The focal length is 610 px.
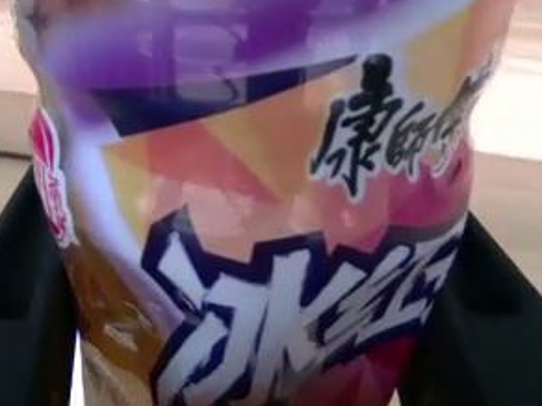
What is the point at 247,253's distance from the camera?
7.1cm

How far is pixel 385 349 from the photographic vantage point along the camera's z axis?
0.285 feet

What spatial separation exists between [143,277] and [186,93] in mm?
25

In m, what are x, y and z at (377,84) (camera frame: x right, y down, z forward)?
(0.011, -0.012, 0.065)

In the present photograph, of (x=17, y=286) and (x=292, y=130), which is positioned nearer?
(x=292, y=130)

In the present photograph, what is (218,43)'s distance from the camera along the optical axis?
59mm

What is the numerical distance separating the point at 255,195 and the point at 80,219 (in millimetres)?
23

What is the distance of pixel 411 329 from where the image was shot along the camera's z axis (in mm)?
89

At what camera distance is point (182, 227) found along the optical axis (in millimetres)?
69

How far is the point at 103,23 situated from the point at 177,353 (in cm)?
4.3

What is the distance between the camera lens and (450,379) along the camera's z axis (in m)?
0.08

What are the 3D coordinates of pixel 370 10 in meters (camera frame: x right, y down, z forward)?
(0.010, -0.019, 0.060)

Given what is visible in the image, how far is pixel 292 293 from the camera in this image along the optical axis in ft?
0.24

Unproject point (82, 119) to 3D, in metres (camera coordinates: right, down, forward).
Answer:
(-0.022, -0.009, 0.066)

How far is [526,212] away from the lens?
49.0 cm

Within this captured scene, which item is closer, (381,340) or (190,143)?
(190,143)

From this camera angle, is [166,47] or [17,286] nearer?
[166,47]

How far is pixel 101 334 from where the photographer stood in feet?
0.28
